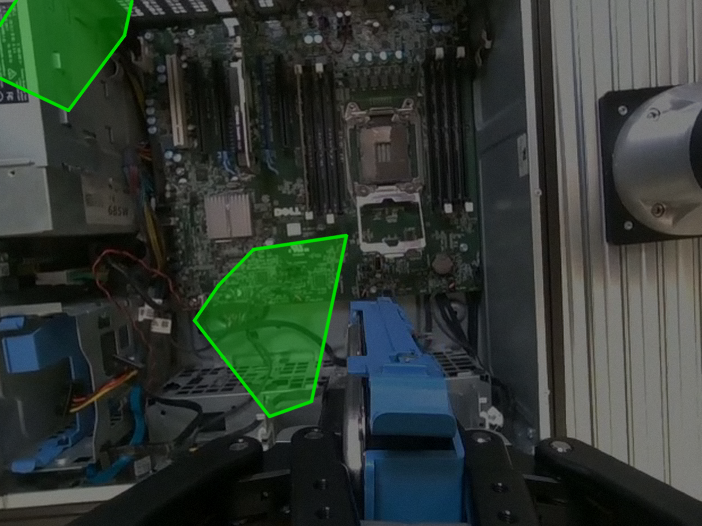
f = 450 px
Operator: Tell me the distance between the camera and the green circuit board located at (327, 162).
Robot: 44.6 cm
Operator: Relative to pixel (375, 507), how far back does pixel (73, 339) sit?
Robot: 25.7 cm
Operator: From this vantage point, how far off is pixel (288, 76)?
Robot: 44.0 cm
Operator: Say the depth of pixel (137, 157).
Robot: 38.7 cm
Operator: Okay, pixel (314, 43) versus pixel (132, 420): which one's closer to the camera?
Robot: pixel (132, 420)
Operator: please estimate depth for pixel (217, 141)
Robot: 44.6 cm
